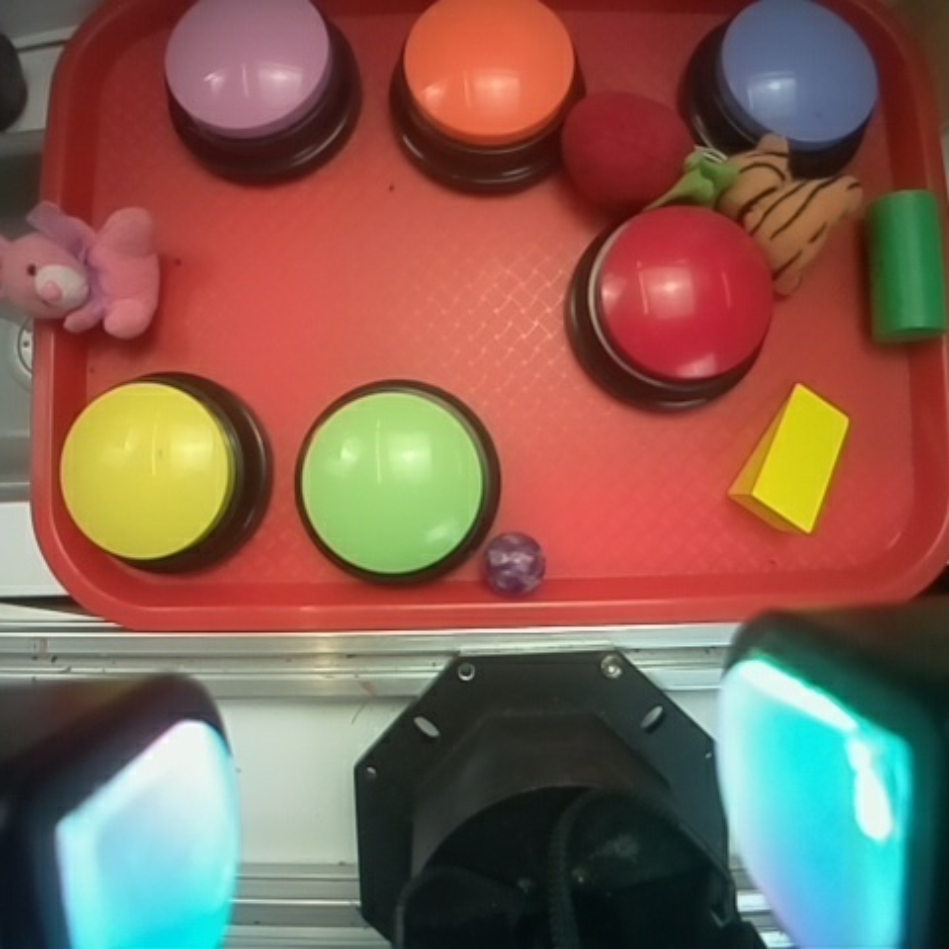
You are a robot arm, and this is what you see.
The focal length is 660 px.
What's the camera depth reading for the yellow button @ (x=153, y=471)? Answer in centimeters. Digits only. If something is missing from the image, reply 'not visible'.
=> 25.8
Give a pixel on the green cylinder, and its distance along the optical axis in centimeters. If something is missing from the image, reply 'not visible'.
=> (x=906, y=265), 27.0 centimetres
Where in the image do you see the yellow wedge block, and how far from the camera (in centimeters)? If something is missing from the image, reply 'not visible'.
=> (x=793, y=461), 27.4 centimetres
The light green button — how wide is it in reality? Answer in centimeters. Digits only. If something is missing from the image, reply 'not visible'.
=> 8.2
